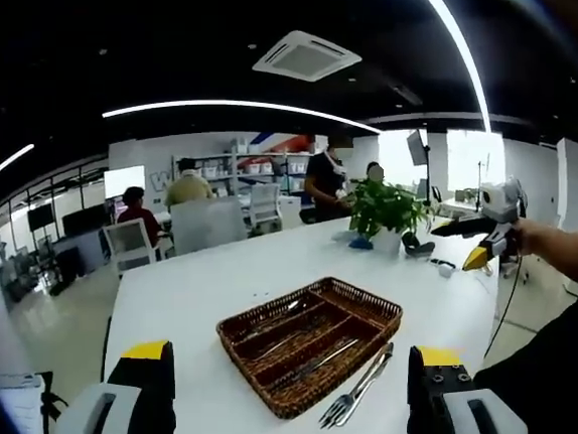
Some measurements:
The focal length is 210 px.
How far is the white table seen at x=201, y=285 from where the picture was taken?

0.68 meters

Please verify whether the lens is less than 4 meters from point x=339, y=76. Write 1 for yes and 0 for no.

1

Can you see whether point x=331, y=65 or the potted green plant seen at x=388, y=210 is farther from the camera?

Point x=331, y=65

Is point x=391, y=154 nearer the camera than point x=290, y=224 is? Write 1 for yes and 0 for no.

0

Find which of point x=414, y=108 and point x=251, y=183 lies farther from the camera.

Point x=251, y=183

